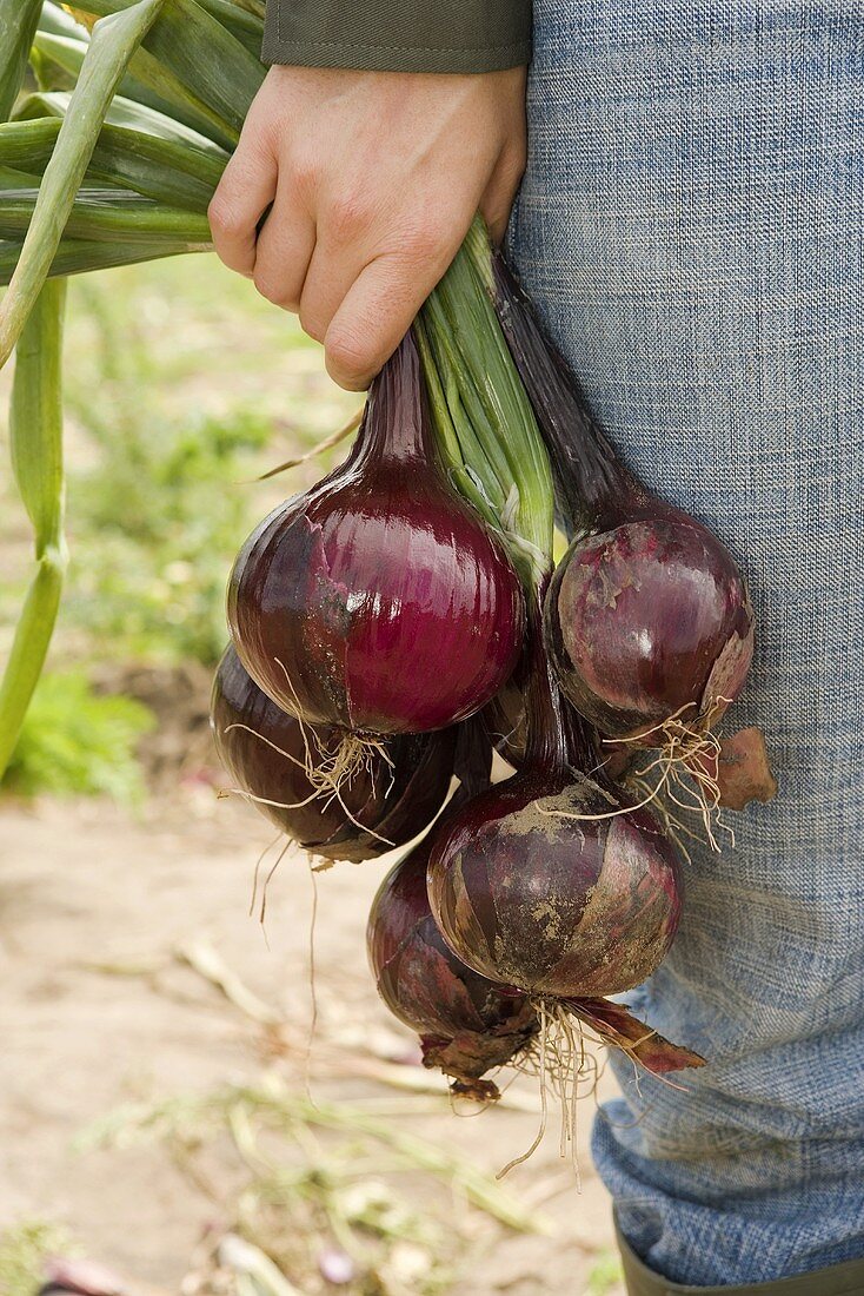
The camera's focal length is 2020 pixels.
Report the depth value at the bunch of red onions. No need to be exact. 61 centimetres
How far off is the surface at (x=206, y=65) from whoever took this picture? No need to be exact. 66 centimetres
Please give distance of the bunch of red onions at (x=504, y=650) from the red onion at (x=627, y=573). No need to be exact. 4 centimetres
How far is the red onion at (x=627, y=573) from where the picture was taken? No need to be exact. 60 centimetres
